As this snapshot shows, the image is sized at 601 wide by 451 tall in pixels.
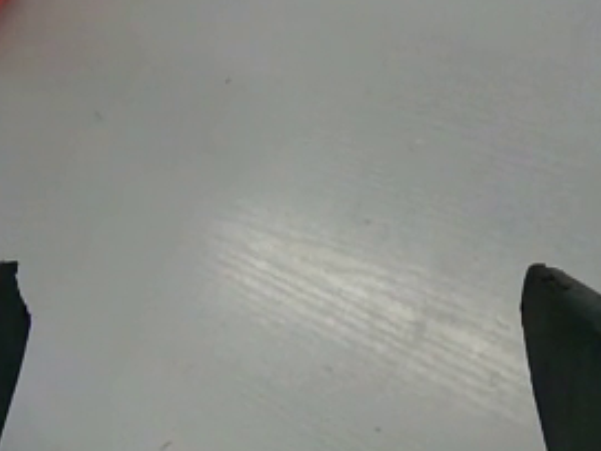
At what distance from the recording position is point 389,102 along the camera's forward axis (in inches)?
15.72

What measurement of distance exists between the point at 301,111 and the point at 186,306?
10.7 centimetres

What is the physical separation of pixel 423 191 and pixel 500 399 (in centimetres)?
9.4

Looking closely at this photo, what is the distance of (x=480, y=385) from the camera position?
35.0cm

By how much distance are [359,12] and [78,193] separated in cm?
17.2

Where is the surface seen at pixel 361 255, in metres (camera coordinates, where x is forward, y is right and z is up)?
(0.384, 0.027, -0.013)

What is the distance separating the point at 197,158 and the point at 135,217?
43 millimetres

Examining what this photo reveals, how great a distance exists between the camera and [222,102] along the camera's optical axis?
1.425 ft

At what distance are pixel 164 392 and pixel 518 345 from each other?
6.32 inches

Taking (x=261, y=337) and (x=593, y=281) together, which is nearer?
(x=593, y=281)

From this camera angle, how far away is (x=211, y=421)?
38.9cm

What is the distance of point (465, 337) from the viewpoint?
357 mm

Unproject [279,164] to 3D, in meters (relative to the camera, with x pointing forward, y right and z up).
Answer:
(0.412, -0.010, 0.029)

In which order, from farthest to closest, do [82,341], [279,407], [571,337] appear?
[82,341] → [279,407] → [571,337]

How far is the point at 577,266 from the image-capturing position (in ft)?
1.143

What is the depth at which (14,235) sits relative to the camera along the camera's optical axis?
0.460 meters

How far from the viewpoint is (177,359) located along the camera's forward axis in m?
0.404

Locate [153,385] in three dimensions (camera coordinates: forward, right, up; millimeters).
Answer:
(404, -68, -73)

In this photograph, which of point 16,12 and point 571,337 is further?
point 16,12

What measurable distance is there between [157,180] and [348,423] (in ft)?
0.510

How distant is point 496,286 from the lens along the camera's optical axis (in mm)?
358

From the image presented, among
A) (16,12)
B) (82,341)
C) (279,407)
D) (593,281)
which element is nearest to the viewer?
(593,281)

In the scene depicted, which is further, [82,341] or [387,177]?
[82,341]
